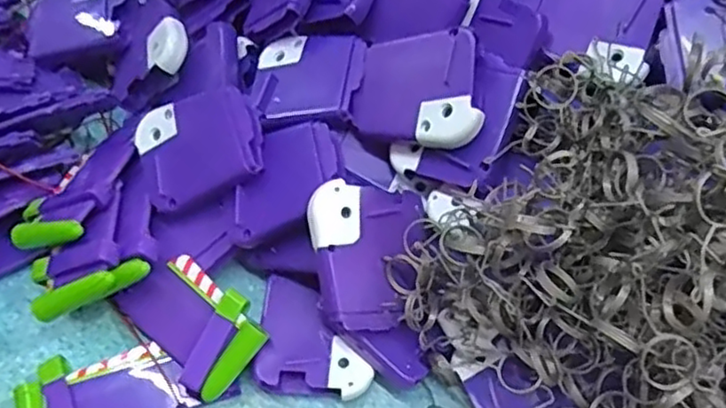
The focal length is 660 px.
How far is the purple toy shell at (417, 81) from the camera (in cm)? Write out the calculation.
Endpoints: (350, 115), (484, 115)
Actual span ≈ 5.9 cm
Span in the image = 484 − 350 = 134 px
Distance from the camera = focal length × actual span / span in the image = 660 × 5.9 / 134 = 29.1 cm
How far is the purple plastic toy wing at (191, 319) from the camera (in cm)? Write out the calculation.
Endpoints: (153, 269), (241, 373)
Actual span ≈ 6.1 cm
Span in the image = √((241 − 153)² + (373 − 269)²) = 136 px
Distance from the camera = focal length × actual span / span in the image = 660 × 6.1 / 136 = 29.6 cm
